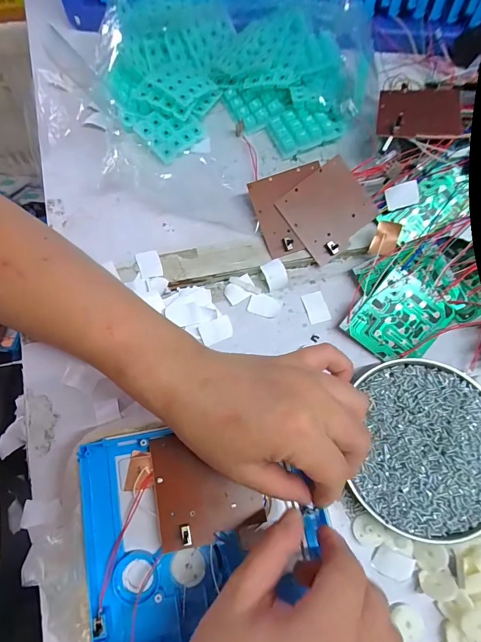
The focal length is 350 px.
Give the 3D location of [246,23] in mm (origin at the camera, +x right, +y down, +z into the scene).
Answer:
(3, -311, 409)

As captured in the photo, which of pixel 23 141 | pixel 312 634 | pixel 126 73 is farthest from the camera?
pixel 23 141

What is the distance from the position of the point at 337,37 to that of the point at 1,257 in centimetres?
36.9

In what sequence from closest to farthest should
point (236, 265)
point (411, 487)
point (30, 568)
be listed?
point (30, 568), point (411, 487), point (236, 265)

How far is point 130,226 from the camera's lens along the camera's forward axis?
34.0 cm

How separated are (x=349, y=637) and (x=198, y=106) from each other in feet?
1.445

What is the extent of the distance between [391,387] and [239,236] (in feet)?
0.631

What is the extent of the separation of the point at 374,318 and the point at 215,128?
0.263 m

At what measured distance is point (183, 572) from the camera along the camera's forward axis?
0.712 feet

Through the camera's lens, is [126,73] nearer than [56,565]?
No

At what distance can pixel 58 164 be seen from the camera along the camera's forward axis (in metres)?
0.357

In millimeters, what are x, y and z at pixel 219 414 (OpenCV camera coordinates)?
(-12, 51, 183)

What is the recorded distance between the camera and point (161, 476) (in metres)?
0.232

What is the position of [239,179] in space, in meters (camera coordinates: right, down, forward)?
(-0.003, -0.141, 0.376)

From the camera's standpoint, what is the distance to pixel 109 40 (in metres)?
0.336

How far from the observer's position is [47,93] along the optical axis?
13.28 inches

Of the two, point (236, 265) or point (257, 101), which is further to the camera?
point (257, 101)

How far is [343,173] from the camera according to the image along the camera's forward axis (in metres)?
0.349

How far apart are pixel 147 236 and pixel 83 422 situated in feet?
0.592

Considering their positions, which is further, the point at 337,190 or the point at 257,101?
the point at 257,101

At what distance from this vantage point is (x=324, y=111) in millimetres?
391

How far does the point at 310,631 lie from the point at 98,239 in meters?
0.334

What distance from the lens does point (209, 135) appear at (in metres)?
0.392
